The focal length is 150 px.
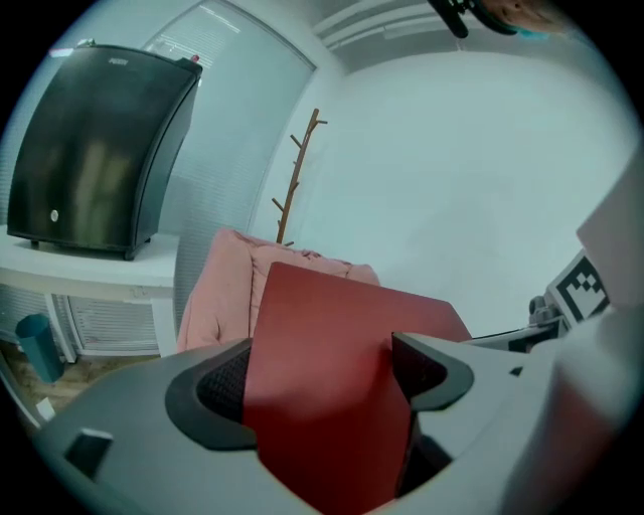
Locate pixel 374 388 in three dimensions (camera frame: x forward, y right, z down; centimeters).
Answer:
(8.3, 3.5, 9.0)

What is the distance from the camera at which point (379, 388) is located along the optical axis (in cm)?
8.3

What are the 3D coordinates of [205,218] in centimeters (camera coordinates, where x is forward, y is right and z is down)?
(69.7, -64.7, -22.0)

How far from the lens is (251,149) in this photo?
74.4 cm

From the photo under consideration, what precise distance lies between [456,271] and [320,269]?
0.506 metres

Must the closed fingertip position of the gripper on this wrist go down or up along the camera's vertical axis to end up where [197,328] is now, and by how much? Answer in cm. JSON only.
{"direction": "down", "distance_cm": 8.1}

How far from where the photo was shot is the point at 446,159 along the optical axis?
1.582 ft

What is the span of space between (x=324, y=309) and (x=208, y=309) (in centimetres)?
29.5

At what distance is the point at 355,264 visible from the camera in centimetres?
72.2

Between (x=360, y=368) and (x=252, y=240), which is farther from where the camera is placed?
(x=252, y=240)

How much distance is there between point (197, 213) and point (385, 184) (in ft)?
3.228

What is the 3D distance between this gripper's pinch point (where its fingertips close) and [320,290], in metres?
0.031

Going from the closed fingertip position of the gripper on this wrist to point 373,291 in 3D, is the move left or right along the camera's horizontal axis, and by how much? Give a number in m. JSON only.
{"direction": "right", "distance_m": 0.038}

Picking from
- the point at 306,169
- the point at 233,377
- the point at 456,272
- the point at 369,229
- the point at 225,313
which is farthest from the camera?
the point at 306,169

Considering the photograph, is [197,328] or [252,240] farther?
[252,240]

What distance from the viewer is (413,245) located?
566 mm

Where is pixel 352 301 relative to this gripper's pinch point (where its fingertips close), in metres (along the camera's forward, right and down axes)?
(0.009, 0.016, -0.019)

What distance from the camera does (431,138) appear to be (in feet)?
1.702

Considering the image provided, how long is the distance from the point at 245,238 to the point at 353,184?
63.2 cm

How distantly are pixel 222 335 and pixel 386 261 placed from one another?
24.78 inches

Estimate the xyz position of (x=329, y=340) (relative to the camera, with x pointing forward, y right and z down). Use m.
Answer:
(0.096, 0.004, 0.056)

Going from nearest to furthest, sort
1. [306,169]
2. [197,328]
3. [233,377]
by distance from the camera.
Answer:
[233,377] < [197,328] < [306,169]

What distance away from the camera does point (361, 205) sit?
0.735 metres

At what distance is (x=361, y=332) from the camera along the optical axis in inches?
4.17

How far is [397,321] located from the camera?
0.399ft

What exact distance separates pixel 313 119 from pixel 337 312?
106.0 centimetres

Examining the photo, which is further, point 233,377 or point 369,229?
point 369,229
